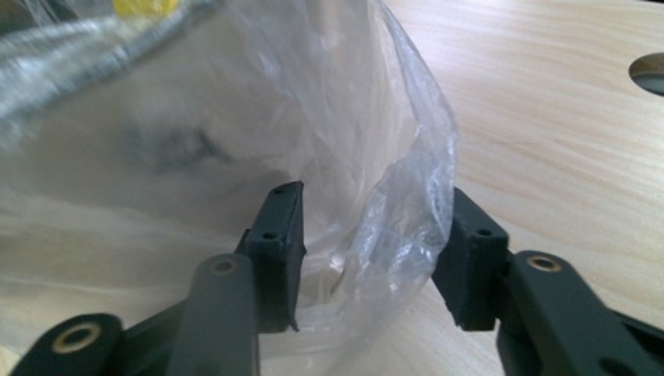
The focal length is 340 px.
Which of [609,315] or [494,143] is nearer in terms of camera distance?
[609,315]

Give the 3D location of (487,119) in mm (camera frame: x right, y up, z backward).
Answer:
(109, 47, -236)

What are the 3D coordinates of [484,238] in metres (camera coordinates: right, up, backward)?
(0.033, -0.011, -0.072)

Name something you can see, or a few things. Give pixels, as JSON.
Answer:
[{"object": "bag", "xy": [407, 212]}]

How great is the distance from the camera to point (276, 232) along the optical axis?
3.06 inches

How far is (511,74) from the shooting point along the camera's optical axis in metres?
0.258

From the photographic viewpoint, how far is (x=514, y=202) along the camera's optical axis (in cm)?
19.5

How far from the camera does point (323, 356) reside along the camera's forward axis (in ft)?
0.547

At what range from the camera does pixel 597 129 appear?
8.42 inches

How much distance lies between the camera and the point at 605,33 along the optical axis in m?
0.264

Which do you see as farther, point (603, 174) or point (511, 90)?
point (511, 90)

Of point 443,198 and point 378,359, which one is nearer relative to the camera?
point 443,198

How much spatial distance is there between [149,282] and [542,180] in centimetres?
23.4

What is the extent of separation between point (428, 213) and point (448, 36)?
0.270 metres

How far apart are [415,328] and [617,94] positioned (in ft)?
0.684

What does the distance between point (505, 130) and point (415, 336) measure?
147 millimetres

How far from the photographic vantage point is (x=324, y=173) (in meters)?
0.185

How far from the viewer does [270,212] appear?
0.286ft
